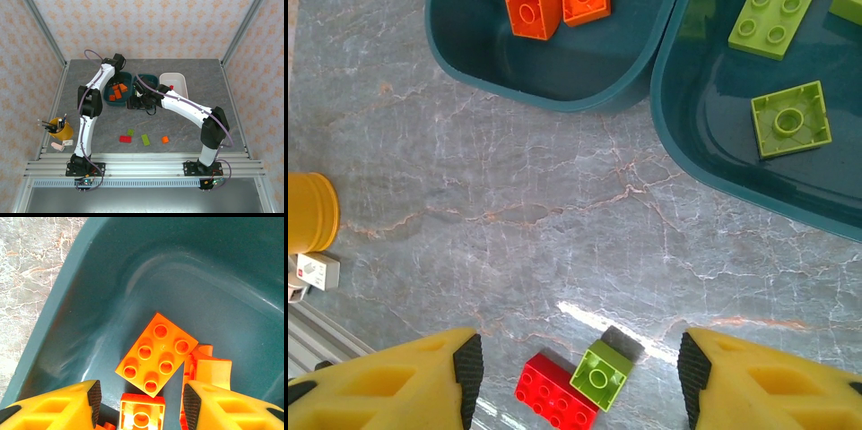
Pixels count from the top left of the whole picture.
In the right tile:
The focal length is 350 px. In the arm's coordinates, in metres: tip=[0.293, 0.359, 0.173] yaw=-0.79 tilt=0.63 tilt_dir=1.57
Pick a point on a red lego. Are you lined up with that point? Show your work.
Red lego: pixel (552, 399)
Where the gripper would land if lowered straight down: (685, 260)
Gap right in the image ≈ -0.090 m
Gap up in the image ≈ -0.106 m
Image right, in the arm's axes = (cos(yaw), sin(yaw)) = (cos(-0.79), sin(-0.79)) = (0.704, -0.710)
Image up, in the arm's axes = (-sin(yaw), cos(yaw)) = (0.710, 0.704)
Move = gap right × image right + gap up × image up = -0.090 × (0.704, -0.710) + (-0.106) × (0.710, 0.704) = (-0.139, -0.011) m
Target = tip + move = (0.293, 0.359) + (-0.139, -0.011) = (0.154, 0.348) m
Distance to move = √((-0.139)² + (-0.011)²) = 0.139 m
Lined up (within 0.02 m)? 0.139 ≥ 0.02, so no
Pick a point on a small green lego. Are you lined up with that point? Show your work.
Small green lego: pixel (602, 375)
Where the gripper would land if lowered straight down: (685, 260)
Gap right in the image ≈ -0.053 m
Gap up in the image ≈ -0.082 m
Image right, in the arm's axes = (cos(yaw), sin(yaw)) = (cos(-0.79), sin(-0.79)) = (0.704, -0.710)
Image up, in the arm's axes = (-sin(yaw), cos(yaw)) = (0.710, 0.704)
Move = gap right × image right + gap up × image up = -0.053 × (0.704, -0.710) + (-0.082) × (0.710, 0.704) = (-0.096, -0.020) m
Target = tip + move = (0.293, 0.359) + (-0.096, -0.020) = (0.197, 0.339) m
Distance to move = √((-0.096)² + (-0.020)²) = 0.098 m
Lined up (within 0.02 m)? 0.098 ≥ 0.02, so no
